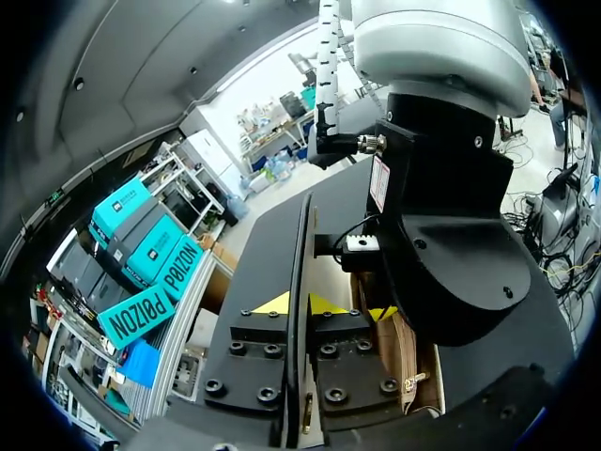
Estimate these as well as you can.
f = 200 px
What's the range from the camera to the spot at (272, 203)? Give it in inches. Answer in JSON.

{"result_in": 131}

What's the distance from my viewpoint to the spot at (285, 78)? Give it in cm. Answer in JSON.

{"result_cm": 396}

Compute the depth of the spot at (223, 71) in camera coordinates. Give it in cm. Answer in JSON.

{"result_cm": 357}

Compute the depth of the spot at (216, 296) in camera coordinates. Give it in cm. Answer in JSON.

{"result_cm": 111}

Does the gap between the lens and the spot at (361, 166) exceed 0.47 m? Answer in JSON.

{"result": true}

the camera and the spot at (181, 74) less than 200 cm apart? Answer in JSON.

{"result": false}

